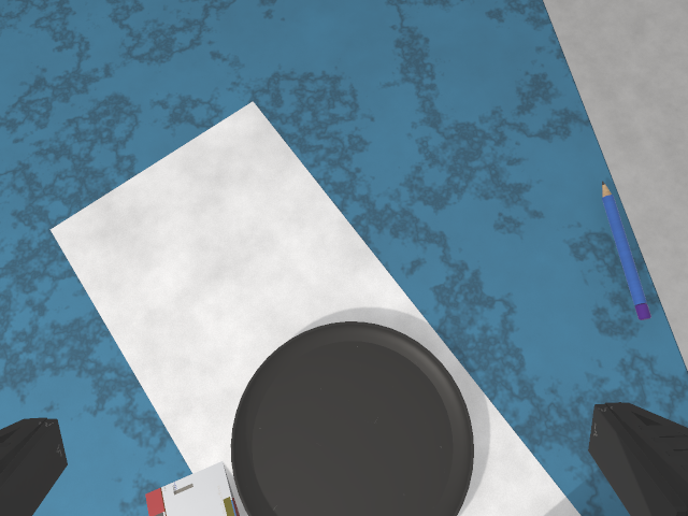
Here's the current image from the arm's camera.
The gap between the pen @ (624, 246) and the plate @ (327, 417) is 15 centimeters.
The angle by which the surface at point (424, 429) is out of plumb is 90 deg.
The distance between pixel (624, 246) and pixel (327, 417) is 26 centimeters.
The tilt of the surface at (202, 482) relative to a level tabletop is 14 deg.
